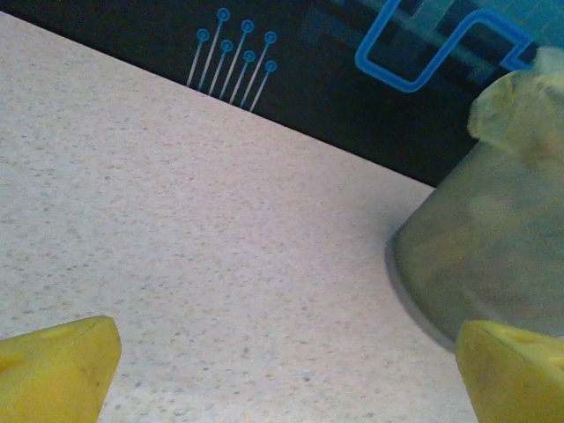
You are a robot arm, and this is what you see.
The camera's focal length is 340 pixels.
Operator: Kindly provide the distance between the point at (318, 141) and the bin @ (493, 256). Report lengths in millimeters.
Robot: The direct distance between the point at (318, 141) and the bin @ (493, 256) works out to 362 mm.
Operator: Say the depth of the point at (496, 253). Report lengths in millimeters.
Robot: The depth of the point at (496, 253) is 345 mm.
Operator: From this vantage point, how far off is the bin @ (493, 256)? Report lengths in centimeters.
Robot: The range from the camera to the bin @ (493, 256) is 34.7 cm.
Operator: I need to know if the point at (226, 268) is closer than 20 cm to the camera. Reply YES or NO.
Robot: NO
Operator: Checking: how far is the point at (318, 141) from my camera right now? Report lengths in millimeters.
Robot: Along the camera's viewing axis, the point at (318, 141) is 628 mm out.
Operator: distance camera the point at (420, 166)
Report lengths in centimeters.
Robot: From the viewpoint of this photo, the point at (420, 166) is 68.8 cm away.
